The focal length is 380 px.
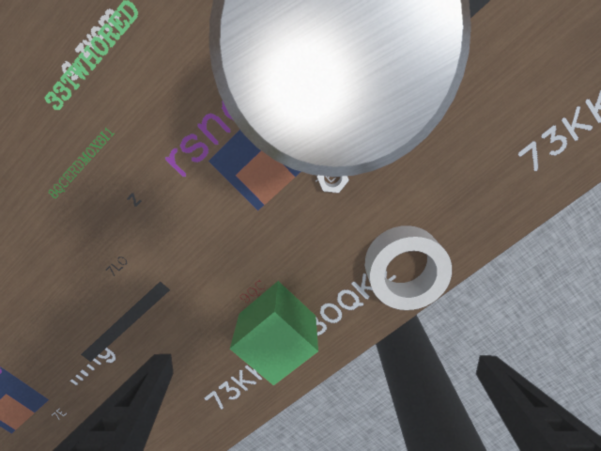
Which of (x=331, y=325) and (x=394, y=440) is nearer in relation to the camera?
(x=331, y=325)

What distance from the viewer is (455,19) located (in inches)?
3.97

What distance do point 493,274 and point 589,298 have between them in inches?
11.31

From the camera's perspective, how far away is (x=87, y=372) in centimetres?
27.7

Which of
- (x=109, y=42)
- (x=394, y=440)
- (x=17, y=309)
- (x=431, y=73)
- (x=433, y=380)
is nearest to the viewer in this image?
(x=431, y=73)

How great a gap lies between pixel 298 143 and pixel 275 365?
0.160 m

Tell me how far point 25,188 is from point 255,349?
0.560 ft

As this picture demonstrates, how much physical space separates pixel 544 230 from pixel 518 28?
3.076 ft

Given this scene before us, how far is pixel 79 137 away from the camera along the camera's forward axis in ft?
0.720

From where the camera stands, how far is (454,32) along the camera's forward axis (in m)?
0.102

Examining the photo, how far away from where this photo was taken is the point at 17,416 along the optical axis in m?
0.291

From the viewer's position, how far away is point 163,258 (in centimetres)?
24.6

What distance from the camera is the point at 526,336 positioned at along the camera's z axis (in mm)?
1086

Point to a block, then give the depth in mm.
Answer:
(275, 334), 221 mm

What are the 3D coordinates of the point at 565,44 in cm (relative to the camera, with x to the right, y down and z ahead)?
(14.3, -9.7, 20.3)

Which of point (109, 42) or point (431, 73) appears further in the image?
point (109, 42)

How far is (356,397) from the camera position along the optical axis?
1162mm

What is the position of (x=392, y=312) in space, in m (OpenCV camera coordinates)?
(0.064, 0.060, 0.260)

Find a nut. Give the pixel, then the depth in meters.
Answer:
[334, 186], 0.222 meters

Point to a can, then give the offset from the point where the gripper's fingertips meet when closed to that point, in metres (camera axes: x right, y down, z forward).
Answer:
[338,76], offset (0.003, -0.081, -0.001)
